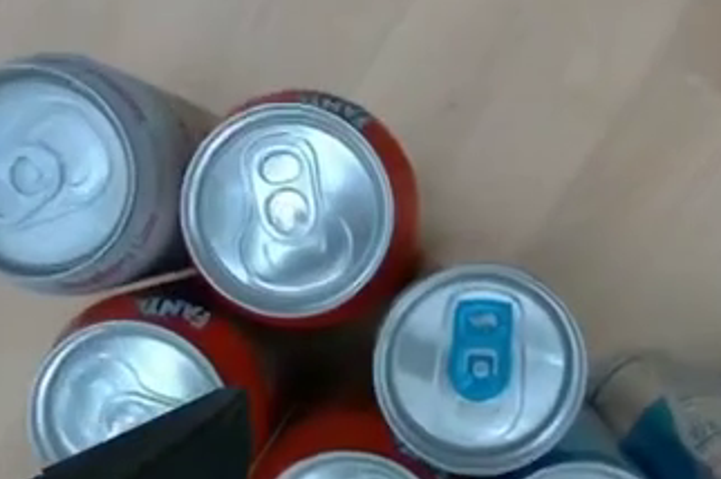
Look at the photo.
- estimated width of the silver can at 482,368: 53 mm.
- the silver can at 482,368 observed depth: 178 mm.
